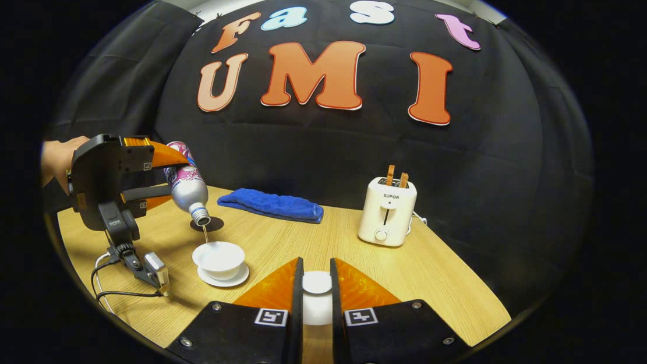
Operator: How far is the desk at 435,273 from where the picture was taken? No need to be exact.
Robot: 29cm
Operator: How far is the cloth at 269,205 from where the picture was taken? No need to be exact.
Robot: 56cm
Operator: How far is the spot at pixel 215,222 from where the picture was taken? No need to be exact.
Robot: 45cm
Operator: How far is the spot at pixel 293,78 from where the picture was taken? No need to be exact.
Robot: 57cm
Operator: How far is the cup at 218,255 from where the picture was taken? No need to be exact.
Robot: 24cm
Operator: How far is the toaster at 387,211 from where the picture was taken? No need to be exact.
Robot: 40cm
